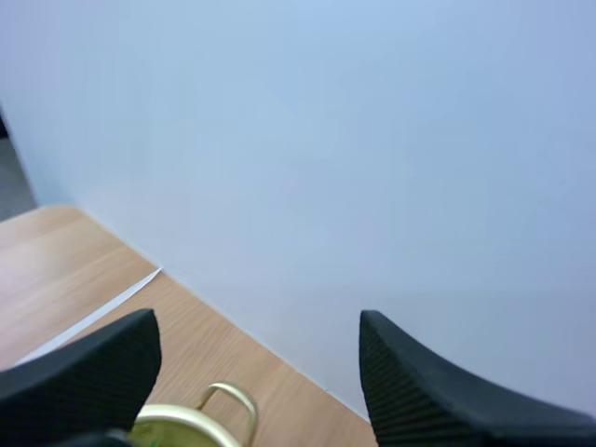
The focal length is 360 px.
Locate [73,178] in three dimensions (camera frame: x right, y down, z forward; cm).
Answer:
(-32.9, -7.1, 51.8)

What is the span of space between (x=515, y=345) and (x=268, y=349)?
0.271 m

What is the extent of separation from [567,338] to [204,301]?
380 millimetres

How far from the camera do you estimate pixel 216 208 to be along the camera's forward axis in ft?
1.189

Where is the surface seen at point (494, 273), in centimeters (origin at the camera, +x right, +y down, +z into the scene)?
(12.6, 3.0, 23.3)

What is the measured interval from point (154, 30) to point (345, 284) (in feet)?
0.869

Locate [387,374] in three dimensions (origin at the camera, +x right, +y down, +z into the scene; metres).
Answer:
(0.021, 0.035, 0.086)

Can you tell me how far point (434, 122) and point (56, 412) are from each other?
0.694 ft

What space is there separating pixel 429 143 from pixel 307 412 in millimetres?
307

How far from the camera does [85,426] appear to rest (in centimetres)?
7.8

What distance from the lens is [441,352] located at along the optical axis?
288mm

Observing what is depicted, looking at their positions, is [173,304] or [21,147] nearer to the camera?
[173,304]

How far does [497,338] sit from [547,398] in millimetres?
55

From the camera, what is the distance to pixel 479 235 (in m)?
0.227

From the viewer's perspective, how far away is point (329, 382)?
1.297ft

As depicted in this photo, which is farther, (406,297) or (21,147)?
(21,147)

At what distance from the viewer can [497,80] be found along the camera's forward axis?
0.600 feet

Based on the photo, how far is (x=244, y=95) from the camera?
27.5cm

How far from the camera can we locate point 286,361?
0.423 m

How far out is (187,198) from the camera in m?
0.383

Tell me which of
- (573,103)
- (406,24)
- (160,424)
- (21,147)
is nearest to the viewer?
(573,103)

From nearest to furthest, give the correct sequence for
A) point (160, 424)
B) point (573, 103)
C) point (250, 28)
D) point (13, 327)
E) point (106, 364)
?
point (106, 364) → point (573, 103) → point (250, 28) → point (160, 424) → point (13, 327)

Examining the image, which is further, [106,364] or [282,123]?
[282,123]
